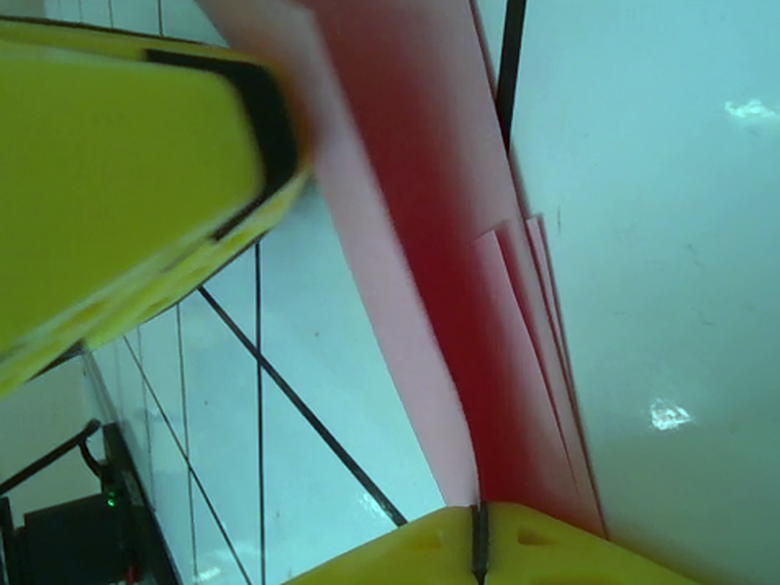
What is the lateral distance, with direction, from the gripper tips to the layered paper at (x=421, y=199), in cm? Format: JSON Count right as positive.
{"right_cm": -0.9}
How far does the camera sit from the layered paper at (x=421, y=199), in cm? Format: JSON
{"value_cm": 9.4}
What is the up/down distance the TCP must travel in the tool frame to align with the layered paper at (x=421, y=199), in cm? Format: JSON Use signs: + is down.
{"down_cm": -4.4}
